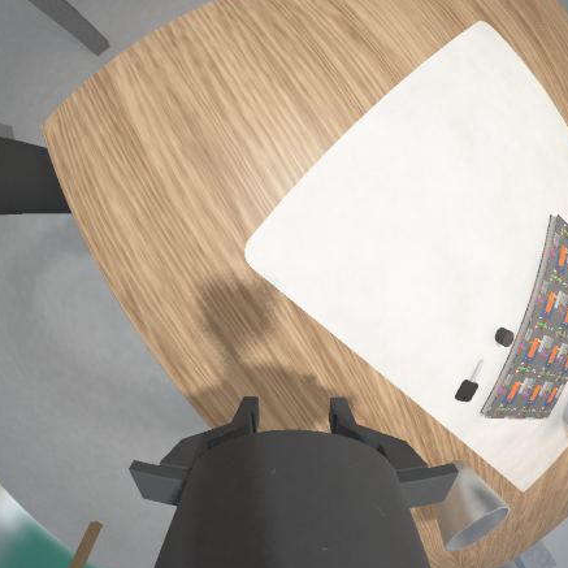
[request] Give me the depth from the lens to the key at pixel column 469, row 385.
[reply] 21.0cm
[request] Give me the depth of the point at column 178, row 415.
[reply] 114.3cm
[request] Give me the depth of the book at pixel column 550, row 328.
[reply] 19.4cm
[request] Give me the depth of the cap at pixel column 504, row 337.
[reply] 19.1cm
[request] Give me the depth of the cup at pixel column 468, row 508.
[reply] 16.1cm
